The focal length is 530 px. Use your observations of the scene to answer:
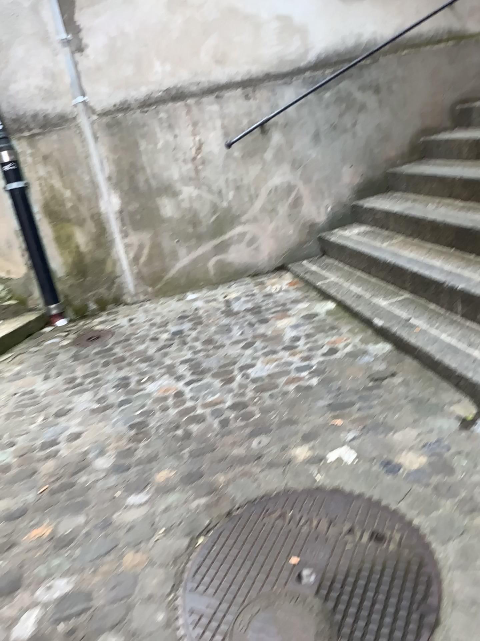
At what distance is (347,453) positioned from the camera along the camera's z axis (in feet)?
6.16

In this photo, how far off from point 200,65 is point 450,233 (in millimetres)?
2053

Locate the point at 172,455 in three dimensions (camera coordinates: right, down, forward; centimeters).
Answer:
(-26, 55, 206)

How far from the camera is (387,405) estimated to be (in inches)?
82.4

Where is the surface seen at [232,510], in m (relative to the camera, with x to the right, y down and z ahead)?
(-0.02, 0.64, 1.73)

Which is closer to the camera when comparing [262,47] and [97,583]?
[97,583]

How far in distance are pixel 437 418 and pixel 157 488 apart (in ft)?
3.43

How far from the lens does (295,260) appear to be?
156 inches

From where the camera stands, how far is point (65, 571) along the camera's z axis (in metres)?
1.63

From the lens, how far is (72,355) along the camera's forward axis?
3.10m

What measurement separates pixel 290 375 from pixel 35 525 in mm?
1206

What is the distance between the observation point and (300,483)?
1.79m

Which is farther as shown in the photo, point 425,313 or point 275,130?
point 275,130

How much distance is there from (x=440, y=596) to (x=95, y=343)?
2.39m

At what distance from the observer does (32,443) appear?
2.33 metres

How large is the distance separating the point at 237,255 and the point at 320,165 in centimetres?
90

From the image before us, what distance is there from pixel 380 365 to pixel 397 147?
2.26 metres

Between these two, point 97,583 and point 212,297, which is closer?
point 97,583

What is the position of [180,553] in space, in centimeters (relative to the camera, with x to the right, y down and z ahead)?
(-18, 72, 160)

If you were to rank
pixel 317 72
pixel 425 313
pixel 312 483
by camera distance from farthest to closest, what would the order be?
pixel 317 72 → pixel 425 313 → pixel 312 483

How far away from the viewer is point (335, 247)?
376cm

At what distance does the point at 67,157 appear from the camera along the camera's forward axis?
3633 millimetres

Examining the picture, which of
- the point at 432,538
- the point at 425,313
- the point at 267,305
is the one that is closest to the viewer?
the point at 432,538
